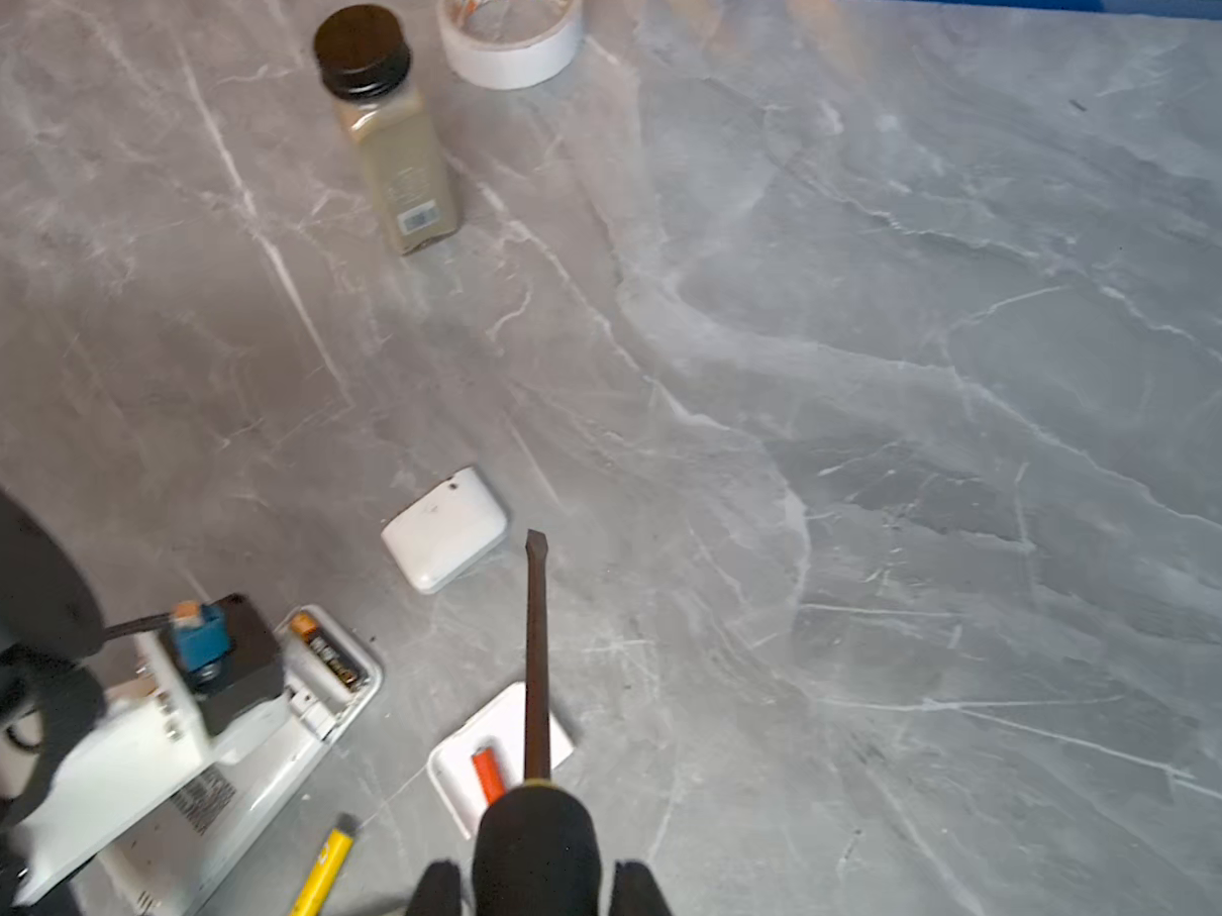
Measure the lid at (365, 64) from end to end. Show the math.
True size ≈ 4.3 cm
Opposite edges: (348, 6), (375, 96)
Size in the image = √((375 - 348)² + (96 - 6)²) = 94 px
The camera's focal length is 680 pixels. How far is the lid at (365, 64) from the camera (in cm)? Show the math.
Depth = focal length · true size / size in the image = 680 · 4.3 / 94 = 31.1 cm
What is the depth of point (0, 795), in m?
0.182
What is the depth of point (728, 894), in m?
0.271
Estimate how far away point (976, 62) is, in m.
0.403
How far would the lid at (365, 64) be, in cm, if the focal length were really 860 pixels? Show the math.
Depth = focal length · true size / size in the image = 860 · 4.3 / 94 = 39.3 cm
